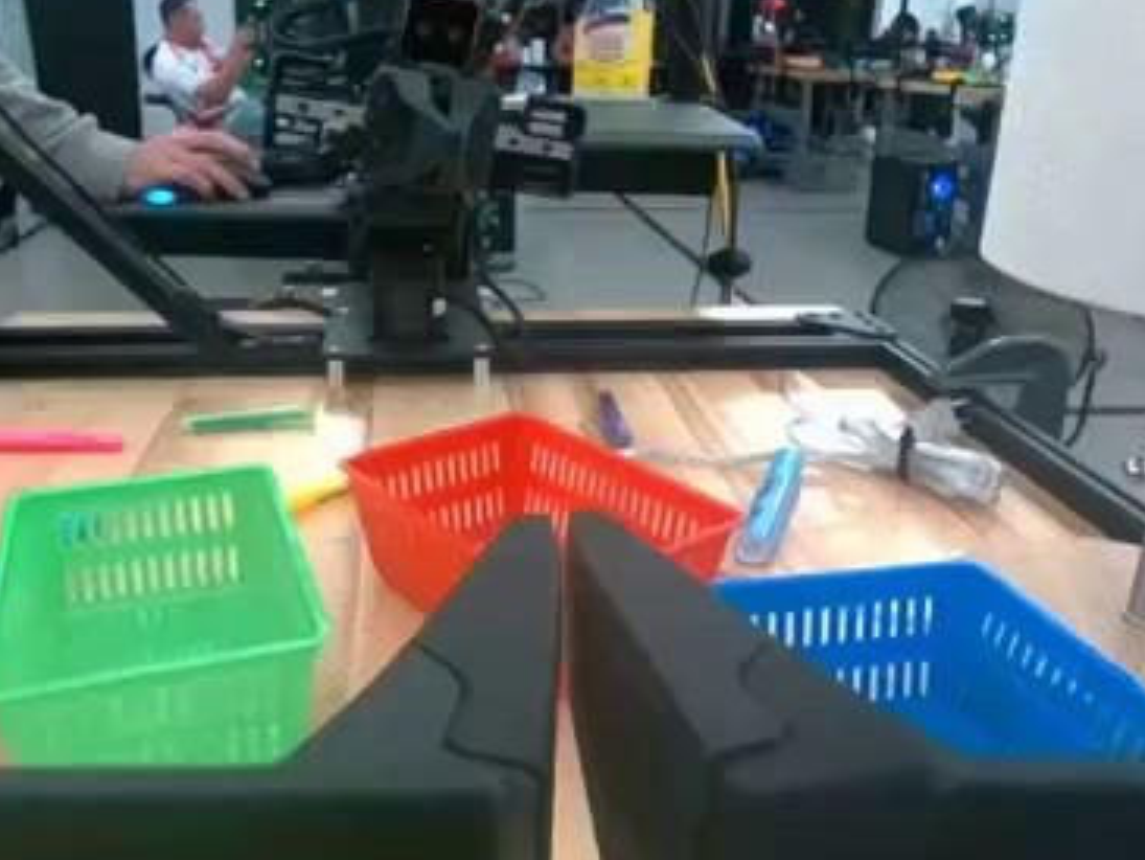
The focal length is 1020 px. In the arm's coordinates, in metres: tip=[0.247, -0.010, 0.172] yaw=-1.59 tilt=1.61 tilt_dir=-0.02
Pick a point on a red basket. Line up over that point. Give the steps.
Red basket: pixel (443, 484)
Spot straight below the gripper: below the image
Gap right in the image: about -0.018 m
Gap up in the image: about 0.364 m
Image right, in the arm's axes = (cos(yaw), sin(yaw)) = (cos(-1.59), sin(-1.59)) = (-0.019, -1.000)
Image up, in the arm's axes = (-sin(yaw), cos(yaw)) = (1.000, -0.019)
Move = gap right * image right + gap up * image up = -0.018 * (-0.019, -1.000) + 0.364 * (1.000, -0.019) = (0.364, 0.011) m
Goal = tip + move = (0.247, -0.010) + (0.364, 0.011) = (0.611, 0.001) m
Distance to move = sqrt(0.364^2 + 0.011^2) = 0.364 m
Lined up already (within 0.02 m)? 0.364 >= 0.02, so no
